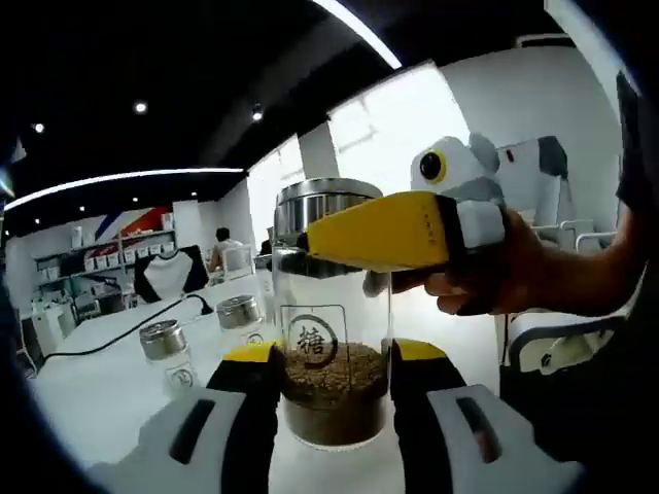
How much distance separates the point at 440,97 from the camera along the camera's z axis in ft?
6.044

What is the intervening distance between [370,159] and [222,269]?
7.557ft

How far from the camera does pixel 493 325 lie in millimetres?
186

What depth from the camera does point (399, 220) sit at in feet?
0.215

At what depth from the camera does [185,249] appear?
1.011m

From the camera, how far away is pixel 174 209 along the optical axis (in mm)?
3922

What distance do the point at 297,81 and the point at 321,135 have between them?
2.933ft

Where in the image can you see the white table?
(93, 412)

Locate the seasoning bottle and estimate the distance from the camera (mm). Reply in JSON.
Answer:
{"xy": [333, 340], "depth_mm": 81}

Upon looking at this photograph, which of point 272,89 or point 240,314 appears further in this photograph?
point 272,89

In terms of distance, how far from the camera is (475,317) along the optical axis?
220 mm

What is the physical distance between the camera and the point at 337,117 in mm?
2705

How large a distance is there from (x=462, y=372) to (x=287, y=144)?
3.823 meters

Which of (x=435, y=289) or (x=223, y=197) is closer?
(x=435, y=289)

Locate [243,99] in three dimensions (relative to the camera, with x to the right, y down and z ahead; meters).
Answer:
(-1.240, -1.951, 2.199)

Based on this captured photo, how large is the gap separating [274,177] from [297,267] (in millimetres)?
3949

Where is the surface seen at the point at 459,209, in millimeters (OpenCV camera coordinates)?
(54, -16, 83)

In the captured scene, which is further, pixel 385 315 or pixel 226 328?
pixel 226 328

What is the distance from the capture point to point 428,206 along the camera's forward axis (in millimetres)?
69
